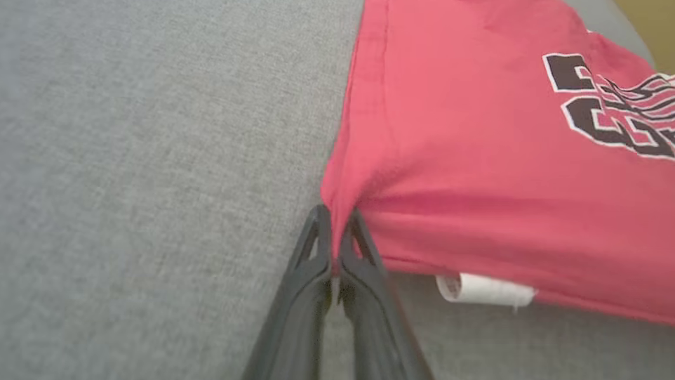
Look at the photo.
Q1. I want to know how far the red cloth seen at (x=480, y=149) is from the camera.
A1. Approx. 0.161 m.

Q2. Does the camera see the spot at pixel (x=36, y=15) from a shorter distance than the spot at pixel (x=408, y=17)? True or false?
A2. True.

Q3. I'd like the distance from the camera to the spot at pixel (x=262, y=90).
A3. Approx. 0.159 m.

